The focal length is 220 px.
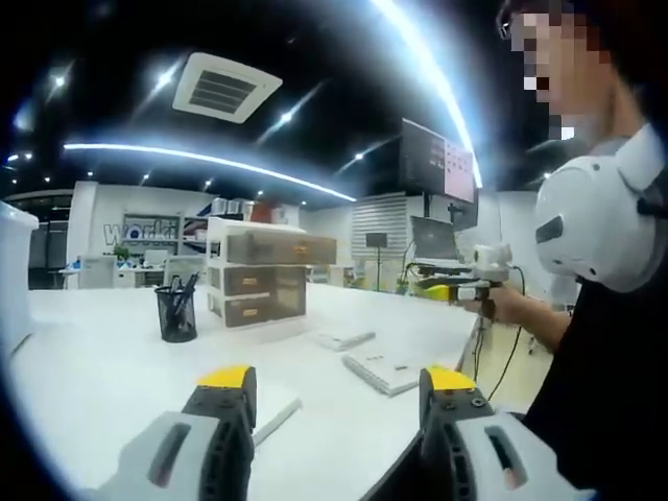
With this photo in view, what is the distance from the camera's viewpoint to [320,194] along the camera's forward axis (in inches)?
219.01

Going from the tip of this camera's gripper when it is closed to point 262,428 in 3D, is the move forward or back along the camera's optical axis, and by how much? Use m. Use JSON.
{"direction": "forward", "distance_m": 0.024}

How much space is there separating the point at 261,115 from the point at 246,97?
0.78 meters

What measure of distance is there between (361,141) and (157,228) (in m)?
4.57

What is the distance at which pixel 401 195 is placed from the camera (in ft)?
16.87

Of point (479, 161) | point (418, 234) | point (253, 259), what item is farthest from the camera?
point (479, 161)

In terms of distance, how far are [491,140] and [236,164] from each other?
14.179ft

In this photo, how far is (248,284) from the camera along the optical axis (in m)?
0.45

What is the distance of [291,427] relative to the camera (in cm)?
16.9

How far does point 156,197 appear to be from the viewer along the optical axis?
3602 mm

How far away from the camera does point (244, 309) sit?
0.45m

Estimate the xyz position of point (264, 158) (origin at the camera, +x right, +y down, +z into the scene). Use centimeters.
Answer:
(-135.5, -196.9, 353.7)

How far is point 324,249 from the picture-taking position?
48.1 centimetres

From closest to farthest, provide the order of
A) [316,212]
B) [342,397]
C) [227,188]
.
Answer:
[342,397] → [227,188] → [316,212]

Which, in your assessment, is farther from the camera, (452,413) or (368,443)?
(368,443)

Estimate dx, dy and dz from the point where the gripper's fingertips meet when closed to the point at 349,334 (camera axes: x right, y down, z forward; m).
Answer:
(0.024, 0.086, 0.295)

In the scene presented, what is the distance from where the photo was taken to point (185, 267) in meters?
1.73

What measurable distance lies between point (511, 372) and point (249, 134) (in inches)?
170.16

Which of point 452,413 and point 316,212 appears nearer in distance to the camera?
point 452,413

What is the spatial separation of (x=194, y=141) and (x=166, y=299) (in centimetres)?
361.2

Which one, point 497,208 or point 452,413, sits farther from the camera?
point 497,208

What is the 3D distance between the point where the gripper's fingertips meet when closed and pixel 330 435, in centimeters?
11.4

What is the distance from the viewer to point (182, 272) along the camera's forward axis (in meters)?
1.71

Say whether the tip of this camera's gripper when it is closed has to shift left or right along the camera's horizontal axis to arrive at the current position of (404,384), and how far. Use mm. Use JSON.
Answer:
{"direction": "right", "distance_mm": 84}

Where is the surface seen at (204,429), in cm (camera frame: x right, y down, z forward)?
(-4.5, 5.5, 4.8)

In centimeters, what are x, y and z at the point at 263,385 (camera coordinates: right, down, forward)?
(-8.7, 14.0, 21.9)

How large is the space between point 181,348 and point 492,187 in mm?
5230
